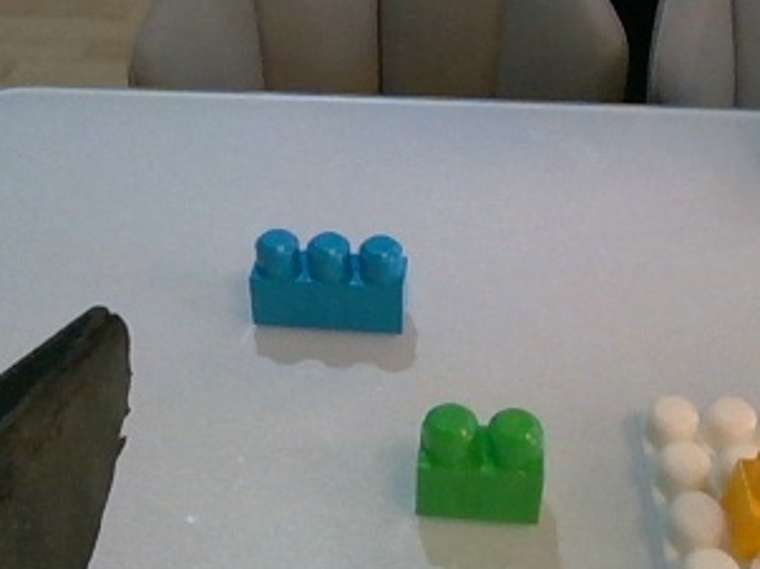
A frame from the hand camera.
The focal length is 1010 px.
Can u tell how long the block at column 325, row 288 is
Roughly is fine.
about 0.09 metres
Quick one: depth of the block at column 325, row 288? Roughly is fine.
about 0.62 metres
